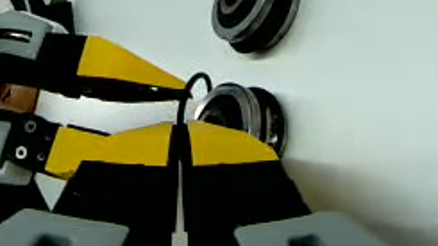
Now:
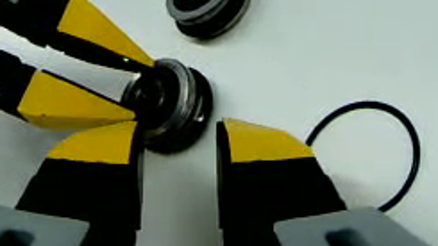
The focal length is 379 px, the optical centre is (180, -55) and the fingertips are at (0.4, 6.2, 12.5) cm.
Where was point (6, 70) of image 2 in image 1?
[30, 131]
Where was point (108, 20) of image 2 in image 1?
[130, 53]
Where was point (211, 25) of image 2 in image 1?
[264, 34]
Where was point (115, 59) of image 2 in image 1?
[144, 91]
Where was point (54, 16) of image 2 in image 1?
[73, 62]
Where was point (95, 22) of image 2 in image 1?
[116, 58]
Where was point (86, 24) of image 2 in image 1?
[107, 61]
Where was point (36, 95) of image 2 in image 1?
[62, 150]
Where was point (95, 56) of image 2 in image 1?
[125, 92]
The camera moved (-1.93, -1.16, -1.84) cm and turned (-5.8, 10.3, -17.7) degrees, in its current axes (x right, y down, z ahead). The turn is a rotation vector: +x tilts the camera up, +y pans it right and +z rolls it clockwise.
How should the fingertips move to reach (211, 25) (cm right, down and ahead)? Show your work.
Match in image 1: (264, 34)
Lens distortion: small
With the camera's turn undone = (264, 34) rotated by (5.8, -10.3, 17.7) degrees = (171, 4)
Parallax in x = 171 - 211 = -40 px
Pixels from centre = 171 - 180 = -9 px
Depth = (focal length · move right - pixels from centre · move ahead) / parallax = (379 · (-1.93) - (-9) · (-1.84)) / (-40) = (-731.47 - 16.56) / (-40) = -748.03 / (-40) = 18.7 cm
Right of the camera ≈ 1.6 cm
Down from the camera ≈ 4.1 cm
Offset = (right, down, depth) - fingertips = (1.6, 4.1, 18.7) - (0.4, 6.2, 12.5) = (1.2, -2.1, 6.2) cm
Between the fingers? no
